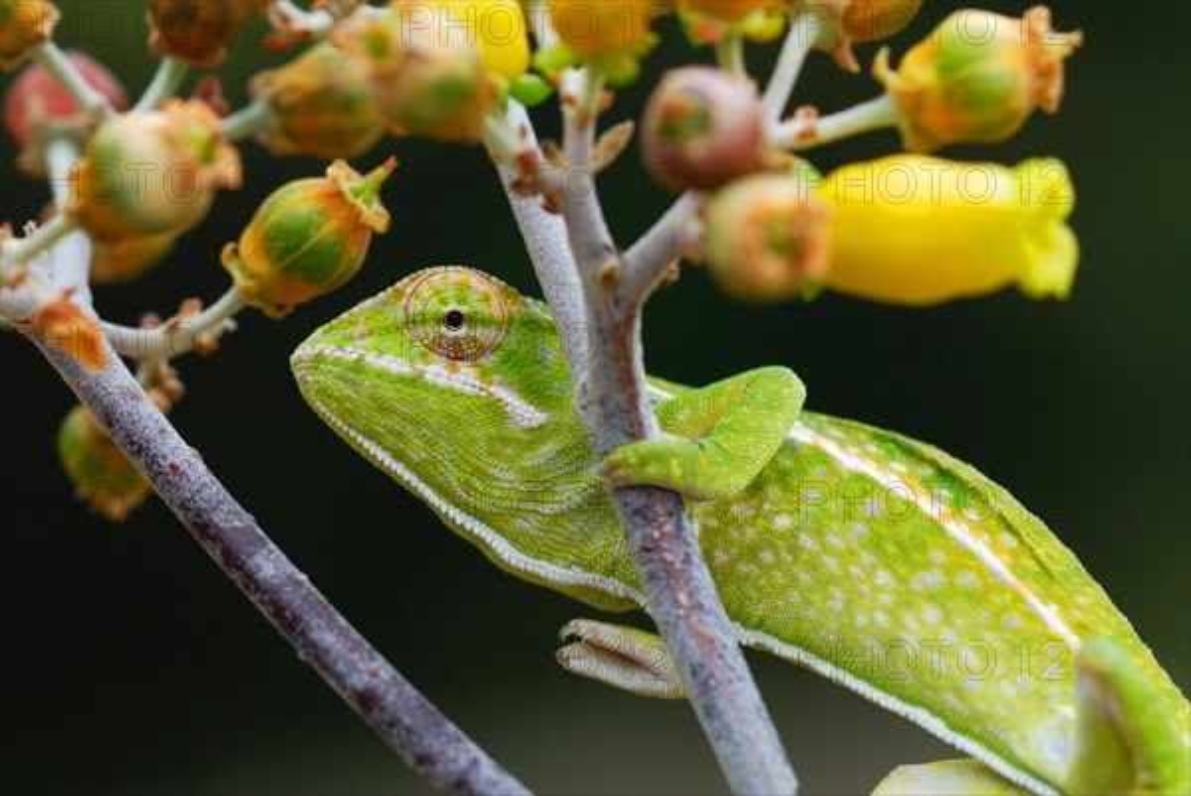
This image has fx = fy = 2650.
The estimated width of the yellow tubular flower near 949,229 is 1 centimetre.
